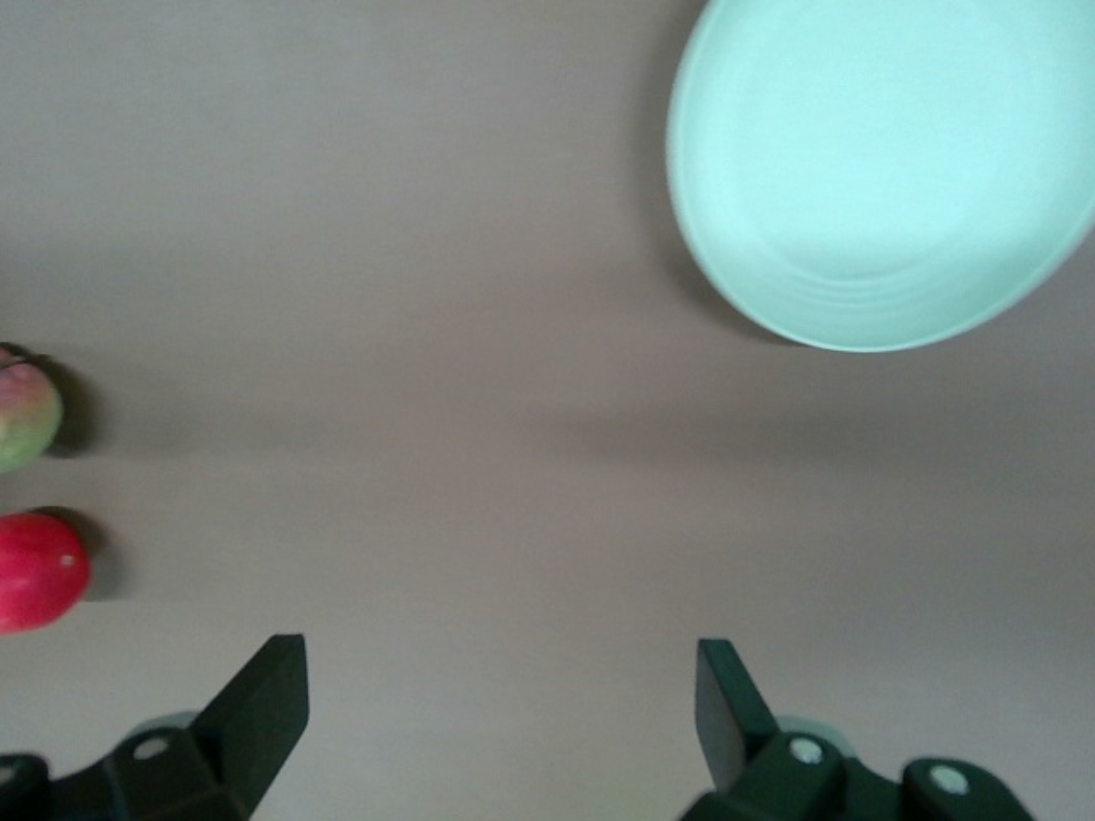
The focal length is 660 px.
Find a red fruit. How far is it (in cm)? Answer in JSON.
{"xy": [43, 556], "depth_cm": 42.2}
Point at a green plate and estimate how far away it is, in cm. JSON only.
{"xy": [883, 158], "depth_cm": 35.0}
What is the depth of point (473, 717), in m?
0.513
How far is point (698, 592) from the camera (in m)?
0.461
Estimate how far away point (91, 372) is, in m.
0.421
